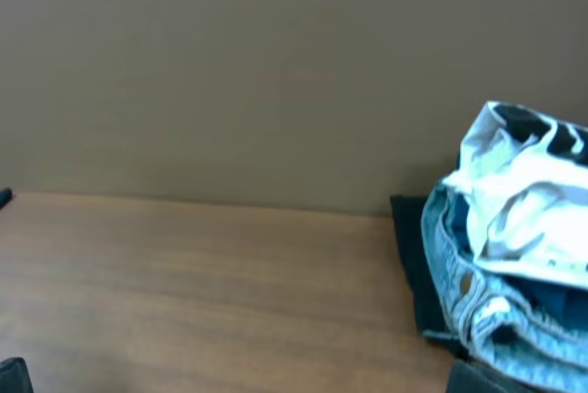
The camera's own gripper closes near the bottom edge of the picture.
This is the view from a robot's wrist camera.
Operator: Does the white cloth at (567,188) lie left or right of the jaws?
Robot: right
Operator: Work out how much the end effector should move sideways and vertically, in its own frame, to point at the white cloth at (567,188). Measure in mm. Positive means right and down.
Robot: 244, 41
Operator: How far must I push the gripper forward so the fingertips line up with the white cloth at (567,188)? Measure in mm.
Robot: 241
